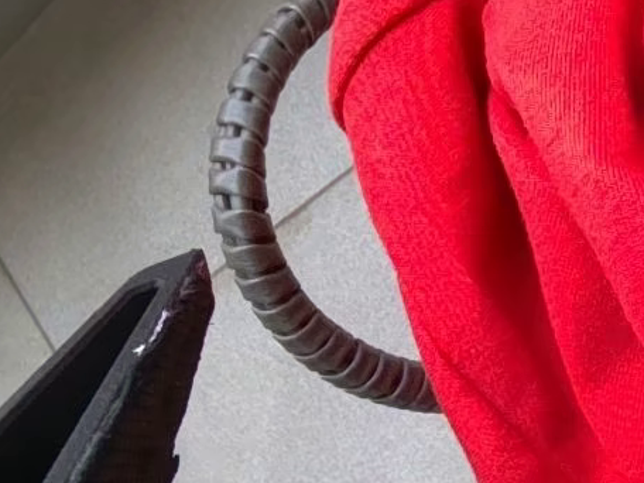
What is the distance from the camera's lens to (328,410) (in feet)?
2.307

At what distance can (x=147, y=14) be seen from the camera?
0.728 m

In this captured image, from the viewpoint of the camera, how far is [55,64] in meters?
0.782

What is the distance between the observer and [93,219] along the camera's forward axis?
31.14 inches

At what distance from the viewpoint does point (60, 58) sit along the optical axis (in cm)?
77.8

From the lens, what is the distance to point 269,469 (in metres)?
0.743

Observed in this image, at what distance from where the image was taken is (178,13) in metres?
0.715
